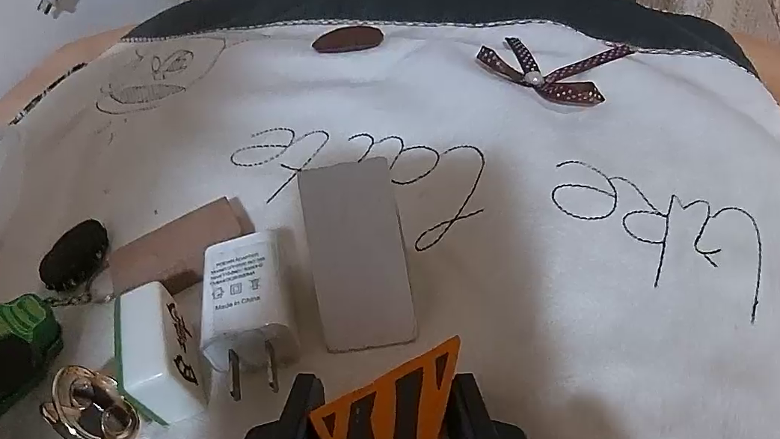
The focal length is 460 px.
If the robot picked up the white adapter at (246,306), would it need to carry it left or right to reach the orange striped triangle?
Options: right | left
right
In the camera view, which way is the grey card from the white cloth at (699,360): left or right?
Options: left | right
left
Image question: is the grey card up or down from the orange striped triangle?
Options: up | down
up
Is the 1 cm opening of the gripper wide enough for the grey card?
Options: Yes | No
No
in the photo, does the grey card have to go down or up to get to the white cloth at (699,360)?
Options: down | up
down
Which vertical direction in the image is the grey card from the white adapter? Answer up or down.
Options: up | down
up
